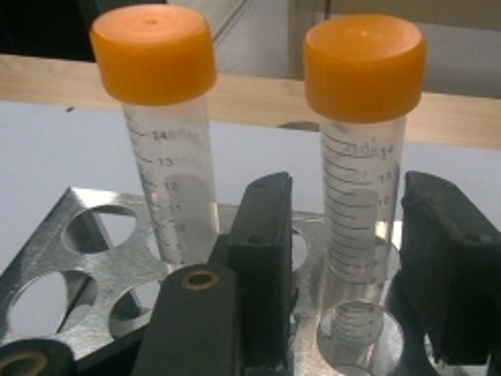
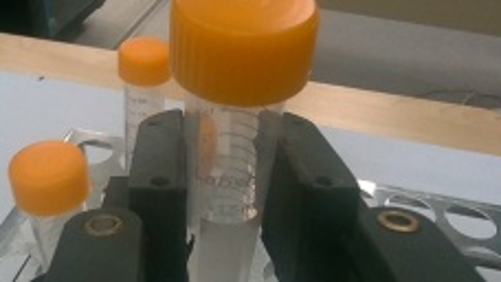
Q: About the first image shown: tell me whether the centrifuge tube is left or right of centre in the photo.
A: right
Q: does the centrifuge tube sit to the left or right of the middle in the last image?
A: left
